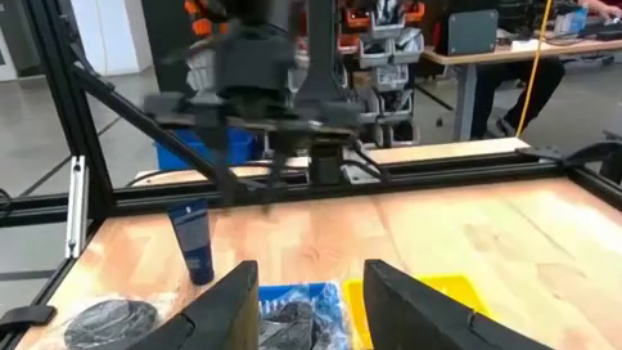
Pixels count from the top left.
The gap between the jaw tips and the small dark blue tube is about 14.0in.
